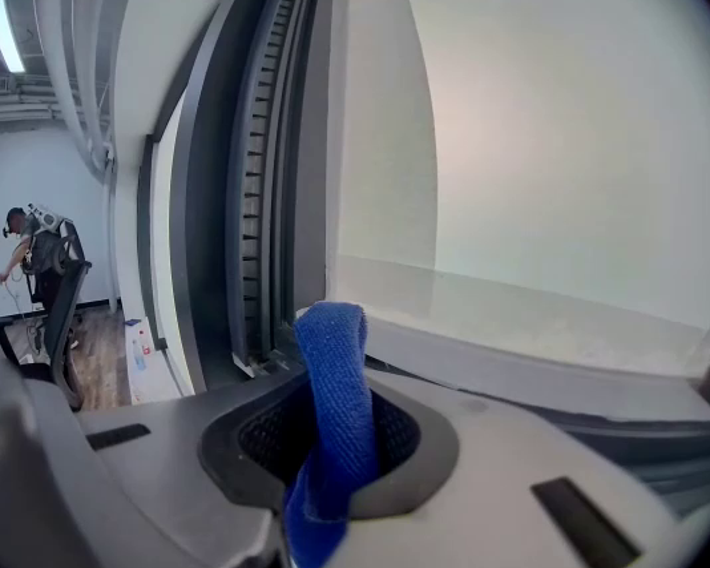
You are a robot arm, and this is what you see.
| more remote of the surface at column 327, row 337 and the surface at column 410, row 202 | the surface at column 410, row 202 |
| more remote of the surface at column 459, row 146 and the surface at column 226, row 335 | the surface at column 226, row 335 |
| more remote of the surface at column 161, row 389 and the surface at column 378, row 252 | the surface at column 161, row 389 |
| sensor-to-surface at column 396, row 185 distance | 14.1 cm |
